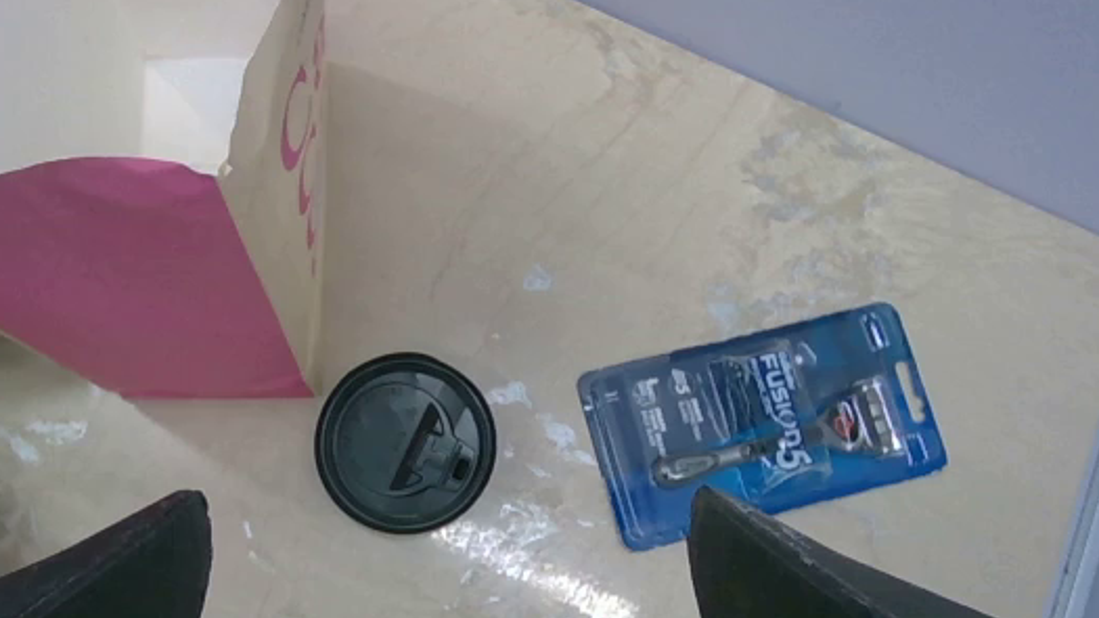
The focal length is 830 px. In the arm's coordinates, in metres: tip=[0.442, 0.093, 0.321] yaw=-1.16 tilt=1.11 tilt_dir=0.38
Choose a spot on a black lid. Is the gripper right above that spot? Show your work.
Black lid: at (405, 443)
Where the gripper would land: (420, 574)
Gap right in the picture ≈ -0.009 m
Gap up in the picture ≈ 0.066 m
Picture right, in the arm's axes = (cos(yaw), sin(yaw)) = (cos(-1.16), sin(-1.16)) = (0.399, -0.917)
Picture up, in the arm's axes = (-sin(yaw), cos(yaw)) = (0.917, 0.399)
Move = gap right × picture right + gap up × picture up = -0.009 × (0.399, -0.917) + 0.066 × (0.917, 0.399) = (0.057, 0.035) m
Goal = tip + move = (0.442, 0.093) + (0.057, 0.035) = (0.499, 0.128) m
Distance to move = √(0.057² + 0.035²) = 0.067 m
Lined up (within 0.02 m)? 0.067 ≥ 0.02, so no
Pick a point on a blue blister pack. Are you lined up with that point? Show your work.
Blue blister pack: at (809, 411)
Where the gripper would land: (420, 574)
Gap right in the picture ≈ 0.220 m
Gap up in the picture ≈ 0.090 m
Picture right, in the arm's axes = (cos(yaw), sin(yaw)) = (cos(-1.16), sin(-1.16)) = (0.399, -0.917)
Picture up, in the arm's axes = (-sin(yaw), cos(yaw)) = (0.917, 0.399)
Move = gap right × picture right + gap up × picture up = 0.220 × (0.399, -0.917) + 0.090 × (0.917, 0.399) = (0.170, -0.166) m
Goal = tip + move = (0.442, 0.093) + (0.170, -0.166) = (0.612, -0.073) m
Distance to move = √(0.170² + (-0.166)²) = 0.238 m
Lined up (within 0.02 m)? 0.238 ≥ 0.02, so no
